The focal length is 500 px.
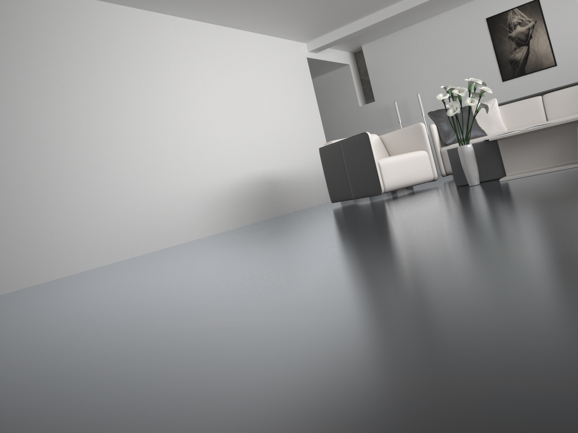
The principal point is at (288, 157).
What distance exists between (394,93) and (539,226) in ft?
23.7

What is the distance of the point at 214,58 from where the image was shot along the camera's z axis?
237 inches

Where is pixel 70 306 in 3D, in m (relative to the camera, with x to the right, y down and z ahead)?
(-0.89, 0.61, 2.01)

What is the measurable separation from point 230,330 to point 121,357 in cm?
23

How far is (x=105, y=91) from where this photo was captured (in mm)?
4685

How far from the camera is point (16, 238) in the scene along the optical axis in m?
3.76

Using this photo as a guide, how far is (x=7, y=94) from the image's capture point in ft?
12.9

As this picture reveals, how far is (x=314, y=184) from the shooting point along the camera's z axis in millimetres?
7128

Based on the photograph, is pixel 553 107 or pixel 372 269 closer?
pixel 372 269

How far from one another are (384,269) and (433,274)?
0.20 m

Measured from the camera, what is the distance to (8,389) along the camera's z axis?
965mm

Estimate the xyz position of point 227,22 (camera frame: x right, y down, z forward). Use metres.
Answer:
(-0.77, -1.68, 6.19)

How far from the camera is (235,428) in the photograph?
22.6 inches

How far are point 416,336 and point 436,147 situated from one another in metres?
5.08

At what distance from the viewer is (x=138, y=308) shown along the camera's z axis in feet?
5.20

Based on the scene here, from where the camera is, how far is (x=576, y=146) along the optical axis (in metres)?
3.50

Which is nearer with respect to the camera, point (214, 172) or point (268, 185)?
point (214, 172)

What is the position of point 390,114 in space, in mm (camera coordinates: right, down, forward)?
(1745, -724, 8512)

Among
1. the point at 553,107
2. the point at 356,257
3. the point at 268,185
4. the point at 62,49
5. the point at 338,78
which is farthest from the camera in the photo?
the point at 338,78

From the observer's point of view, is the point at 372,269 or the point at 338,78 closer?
the point at 372,269

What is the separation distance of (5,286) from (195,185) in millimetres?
2095

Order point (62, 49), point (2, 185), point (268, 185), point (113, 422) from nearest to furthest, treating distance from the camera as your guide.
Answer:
point (113, 422) < point (2, 185) < point (62, 49) < point (268, 185)

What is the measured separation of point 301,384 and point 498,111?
569 centimetres
